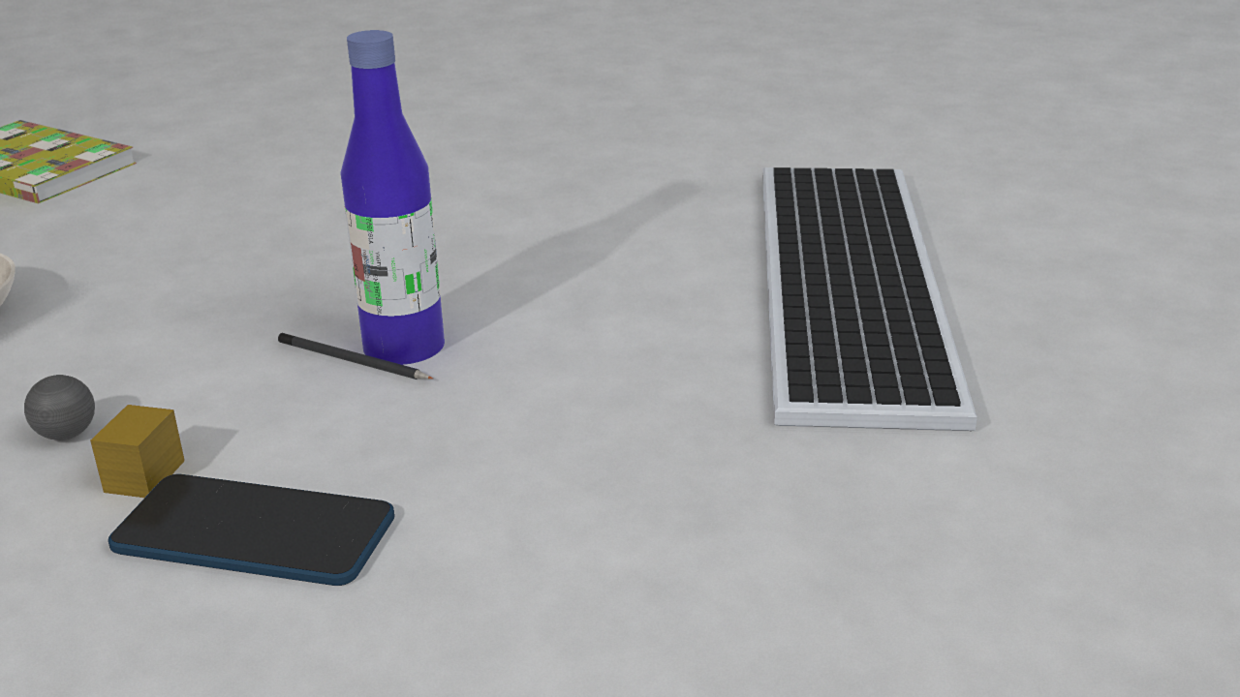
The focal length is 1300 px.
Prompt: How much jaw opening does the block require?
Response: around 5.1 centimetres

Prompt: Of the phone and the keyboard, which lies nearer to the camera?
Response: the phone

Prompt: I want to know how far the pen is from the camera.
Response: around 93.8 centimetres

